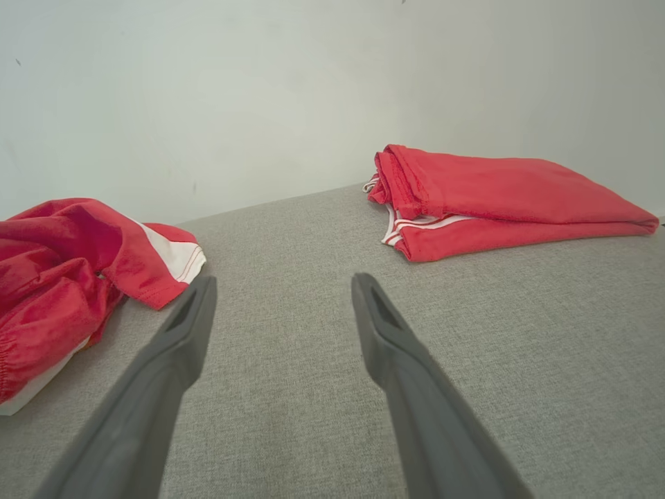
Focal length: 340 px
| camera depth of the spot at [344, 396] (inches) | 7.2 |
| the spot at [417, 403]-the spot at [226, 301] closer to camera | spot at [417, 403] |
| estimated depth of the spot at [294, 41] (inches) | 20.3 |
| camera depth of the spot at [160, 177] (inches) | 22.2 |
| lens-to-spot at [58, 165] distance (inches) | 20.6 |
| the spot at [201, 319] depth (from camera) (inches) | 3.4 |
